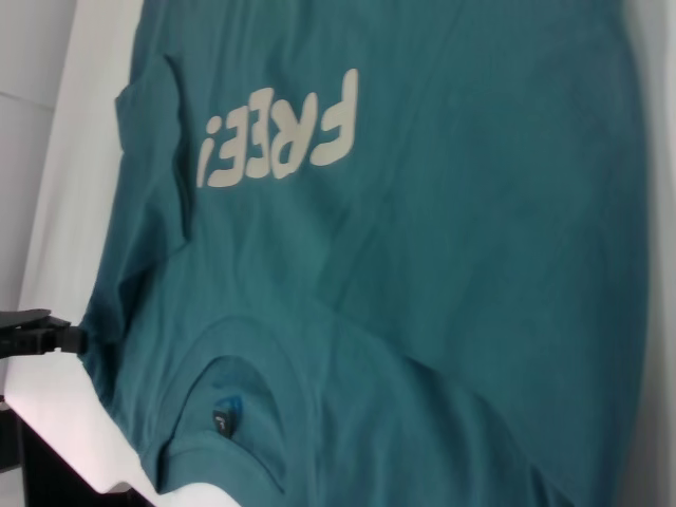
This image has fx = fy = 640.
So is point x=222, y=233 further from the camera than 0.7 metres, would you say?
no
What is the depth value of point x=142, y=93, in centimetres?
roughly 55.1 centimetres
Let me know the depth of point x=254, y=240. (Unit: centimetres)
roughly 38.6 centimetres
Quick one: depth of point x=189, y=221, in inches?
roughly 18.2 inches
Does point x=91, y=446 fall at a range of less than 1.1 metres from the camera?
yes
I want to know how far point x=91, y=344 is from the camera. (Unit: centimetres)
roughly 55.4 centimetres
